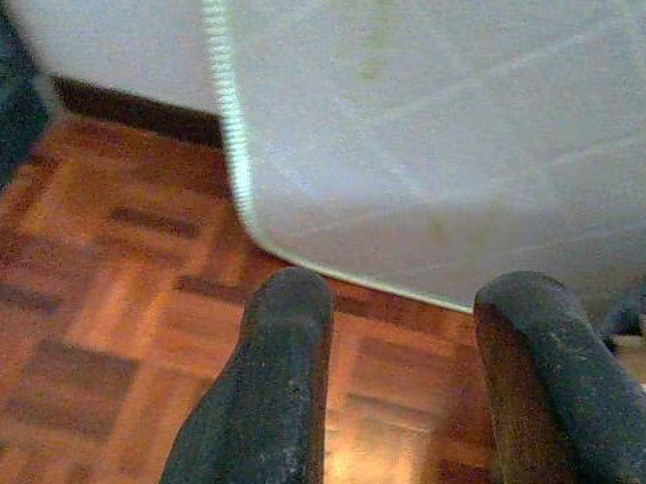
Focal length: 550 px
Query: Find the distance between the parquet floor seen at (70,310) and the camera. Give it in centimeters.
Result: 68.1 cm.
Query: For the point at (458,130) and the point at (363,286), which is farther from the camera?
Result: The point at (363,286).
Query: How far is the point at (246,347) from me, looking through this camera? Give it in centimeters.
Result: 7.4 cm.
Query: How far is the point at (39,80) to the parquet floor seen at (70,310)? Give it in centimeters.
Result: 32.8 cm.
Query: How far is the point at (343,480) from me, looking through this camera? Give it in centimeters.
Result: 59.4 cm.
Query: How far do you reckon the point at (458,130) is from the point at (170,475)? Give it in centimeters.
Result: 40.7 cm.
